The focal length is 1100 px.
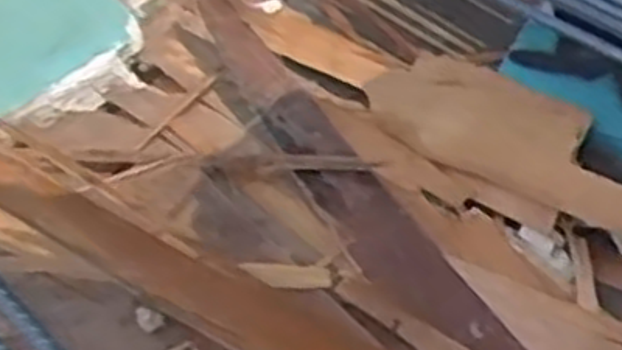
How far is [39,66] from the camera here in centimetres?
103.9

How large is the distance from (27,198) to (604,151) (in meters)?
0.462

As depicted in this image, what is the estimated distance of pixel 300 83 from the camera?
0.986 meters

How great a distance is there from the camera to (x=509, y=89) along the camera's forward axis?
91.9 centimetres

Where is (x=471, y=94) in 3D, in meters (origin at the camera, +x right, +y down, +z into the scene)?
(0.137, -0.069, 0.934)

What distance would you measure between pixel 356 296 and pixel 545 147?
7.77 inches

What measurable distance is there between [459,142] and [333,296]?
19.3cm

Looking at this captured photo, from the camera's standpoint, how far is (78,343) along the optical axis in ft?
2.599

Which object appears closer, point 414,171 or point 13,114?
point 414,171

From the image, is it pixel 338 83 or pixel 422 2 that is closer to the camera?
pixel 338 83

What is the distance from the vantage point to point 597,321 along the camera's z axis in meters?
0.825

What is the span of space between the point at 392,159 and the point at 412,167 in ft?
0.065

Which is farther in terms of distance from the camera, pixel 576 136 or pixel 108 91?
pixel 108 91

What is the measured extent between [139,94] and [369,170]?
0.276 meters

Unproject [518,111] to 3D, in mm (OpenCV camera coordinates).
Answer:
(171, -53, 900)

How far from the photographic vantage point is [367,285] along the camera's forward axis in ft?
2.685

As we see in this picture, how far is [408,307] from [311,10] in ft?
1.294

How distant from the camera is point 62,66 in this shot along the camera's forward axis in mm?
1051

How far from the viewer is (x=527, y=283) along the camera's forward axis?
2.784ft

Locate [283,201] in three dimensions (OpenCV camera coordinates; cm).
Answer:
(-2.1, 2.1, 86.1)

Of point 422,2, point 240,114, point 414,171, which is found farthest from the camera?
point 422,2

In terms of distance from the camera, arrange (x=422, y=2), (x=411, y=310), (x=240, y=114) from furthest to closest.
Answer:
(x=422, y=2), (x=240, y=114), (x=411, y=310)

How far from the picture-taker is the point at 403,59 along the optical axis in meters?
1.000
